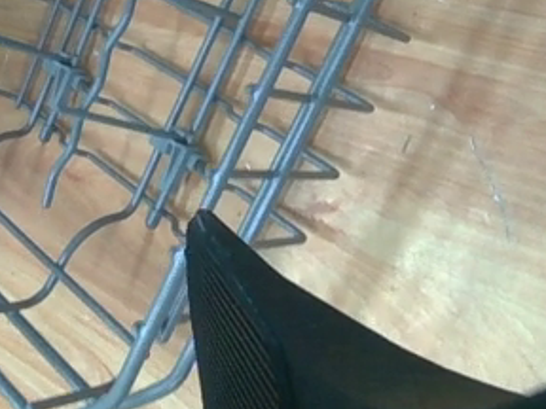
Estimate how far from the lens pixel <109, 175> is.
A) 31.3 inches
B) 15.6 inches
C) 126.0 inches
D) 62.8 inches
B
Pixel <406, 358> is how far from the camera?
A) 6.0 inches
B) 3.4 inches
B
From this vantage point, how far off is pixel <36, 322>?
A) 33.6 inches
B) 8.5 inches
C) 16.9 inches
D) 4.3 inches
C
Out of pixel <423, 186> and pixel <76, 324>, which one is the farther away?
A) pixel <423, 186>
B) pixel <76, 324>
B
